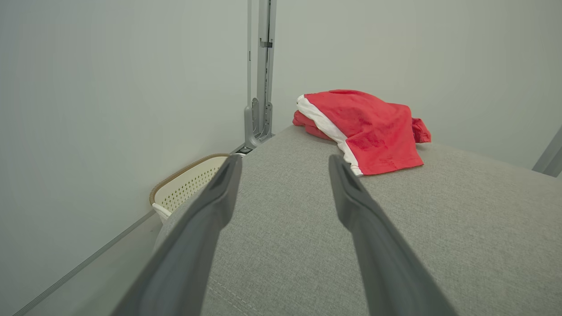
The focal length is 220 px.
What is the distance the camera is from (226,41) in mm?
690

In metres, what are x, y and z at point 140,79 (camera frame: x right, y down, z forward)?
(-0.321, -0.180, 0.484)

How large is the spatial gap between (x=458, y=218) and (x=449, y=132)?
1.877ft

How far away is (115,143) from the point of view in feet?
1.577

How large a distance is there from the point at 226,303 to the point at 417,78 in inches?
31.33

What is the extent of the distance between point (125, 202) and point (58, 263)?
0.173 m

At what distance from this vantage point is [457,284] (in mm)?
215

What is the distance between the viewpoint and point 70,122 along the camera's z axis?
15.34 inches

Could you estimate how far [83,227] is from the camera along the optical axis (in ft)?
1.540

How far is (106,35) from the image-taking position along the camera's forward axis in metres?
0.396

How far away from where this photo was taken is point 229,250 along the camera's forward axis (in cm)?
24.6

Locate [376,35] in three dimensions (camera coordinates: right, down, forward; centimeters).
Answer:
(31.3, -40.1, 69.9)

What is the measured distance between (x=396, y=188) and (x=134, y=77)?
1.853 feet

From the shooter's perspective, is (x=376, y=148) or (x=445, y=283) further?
(x=376, y=148)

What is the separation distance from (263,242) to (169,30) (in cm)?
54.0

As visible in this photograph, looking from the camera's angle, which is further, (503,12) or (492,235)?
(503,12)

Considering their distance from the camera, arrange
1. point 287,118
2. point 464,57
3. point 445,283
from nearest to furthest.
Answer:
1. point 445,283
2. point 464,57
3. point 287,118

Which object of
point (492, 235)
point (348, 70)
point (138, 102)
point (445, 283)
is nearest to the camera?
point (445, 283)

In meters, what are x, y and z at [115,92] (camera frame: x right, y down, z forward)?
(-0.349, -0.139, 0.445)

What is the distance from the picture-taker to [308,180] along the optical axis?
0.333m

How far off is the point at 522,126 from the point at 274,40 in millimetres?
874

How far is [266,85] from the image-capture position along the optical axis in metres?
0.987

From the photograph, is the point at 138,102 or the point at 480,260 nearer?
the point at 480,260
